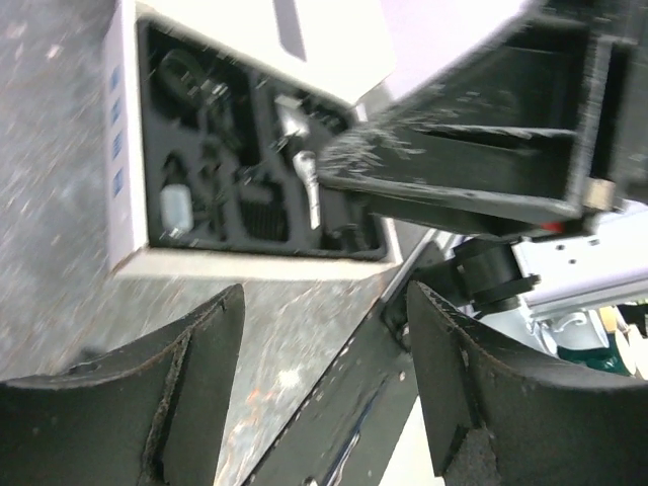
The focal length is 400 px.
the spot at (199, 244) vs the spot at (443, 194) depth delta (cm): 14.5
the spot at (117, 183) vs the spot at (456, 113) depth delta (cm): 14.2
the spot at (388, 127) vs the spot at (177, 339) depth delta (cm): 4.2
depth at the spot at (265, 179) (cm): 35.0
